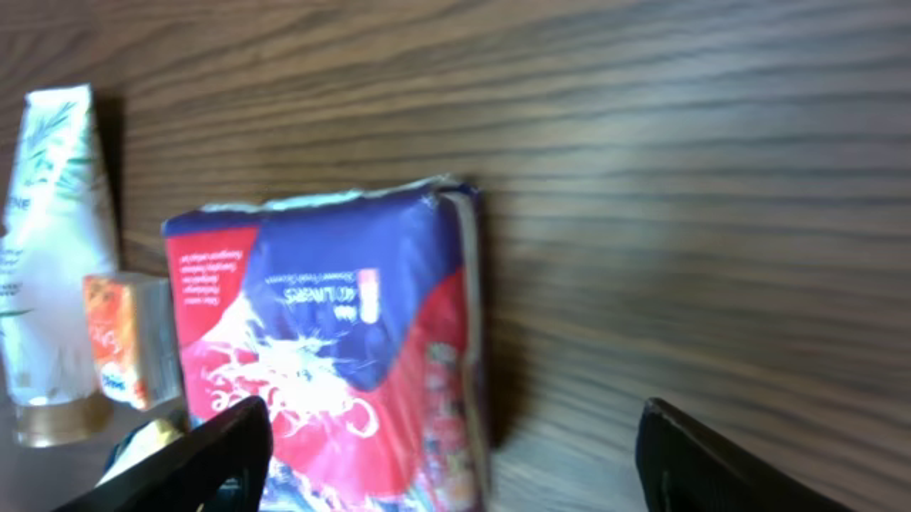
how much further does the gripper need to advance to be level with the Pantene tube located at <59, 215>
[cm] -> about 16.8 cm
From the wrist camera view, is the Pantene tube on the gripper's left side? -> yes
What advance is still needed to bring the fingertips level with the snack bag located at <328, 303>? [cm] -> about 5.9 cm
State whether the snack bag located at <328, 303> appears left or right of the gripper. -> left
